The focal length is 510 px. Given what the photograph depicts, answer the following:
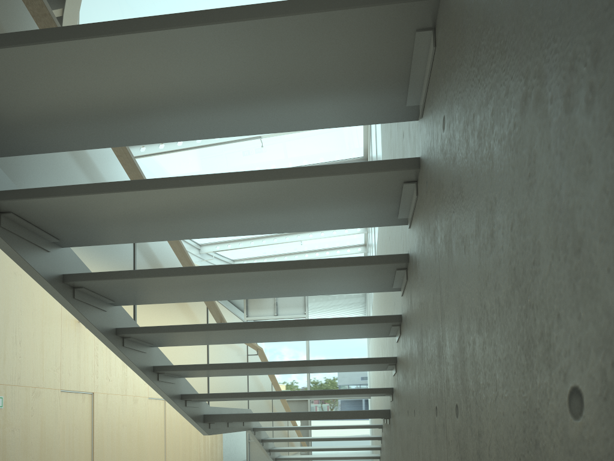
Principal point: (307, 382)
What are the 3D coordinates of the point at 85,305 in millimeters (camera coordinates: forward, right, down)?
(2439, -1061, -373)

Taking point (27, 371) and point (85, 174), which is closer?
point (85, 174)

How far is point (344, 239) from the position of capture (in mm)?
13759

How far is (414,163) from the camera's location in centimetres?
163

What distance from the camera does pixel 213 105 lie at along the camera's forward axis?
5.01 ft

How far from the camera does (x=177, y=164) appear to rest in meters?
8.79

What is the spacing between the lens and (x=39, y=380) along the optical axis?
281 inches

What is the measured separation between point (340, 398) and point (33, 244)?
14.0 m

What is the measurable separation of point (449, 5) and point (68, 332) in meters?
7.88

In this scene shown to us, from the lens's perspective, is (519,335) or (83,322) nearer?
(519,335)

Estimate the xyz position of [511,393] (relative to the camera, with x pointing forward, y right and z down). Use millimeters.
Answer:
(699, 281, 14)

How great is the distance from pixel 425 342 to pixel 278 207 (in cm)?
76

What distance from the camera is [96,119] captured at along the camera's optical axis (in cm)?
158

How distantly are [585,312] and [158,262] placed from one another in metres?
3.28

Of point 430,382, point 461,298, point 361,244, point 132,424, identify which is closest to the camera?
point 461,298

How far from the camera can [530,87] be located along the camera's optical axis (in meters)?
0.59

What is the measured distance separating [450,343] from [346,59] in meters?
0.81

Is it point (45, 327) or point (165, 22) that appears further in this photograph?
point (45, 327)

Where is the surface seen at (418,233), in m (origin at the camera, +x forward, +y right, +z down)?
(1.73, 0.38, -0.51)

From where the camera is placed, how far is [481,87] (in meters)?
0.81

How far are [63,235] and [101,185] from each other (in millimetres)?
494

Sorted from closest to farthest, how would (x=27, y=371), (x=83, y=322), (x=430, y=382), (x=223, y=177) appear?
(x=430, y=382) < (x=223, y=177) < (x=83, y=322) < (x=27, y=371)

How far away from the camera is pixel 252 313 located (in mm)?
16410
